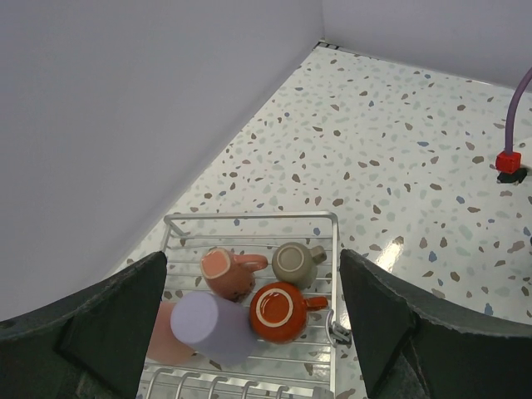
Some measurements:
the beige cup at (294, 262) z distance from camera:
46.0 cm
the lavender tumbler lateral offset from jaws:
Left: 6.1 cm
tool tip to the orange-red cup at (279, 307):
30.2 cm
the beige cup at (294, 262) lateral side relative to the gripper:
Right
Euclidean distance to the dish rack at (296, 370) from fingertips:
39.9 cm
remaining gripper advance to the lavender tumbler:
6.1 cm
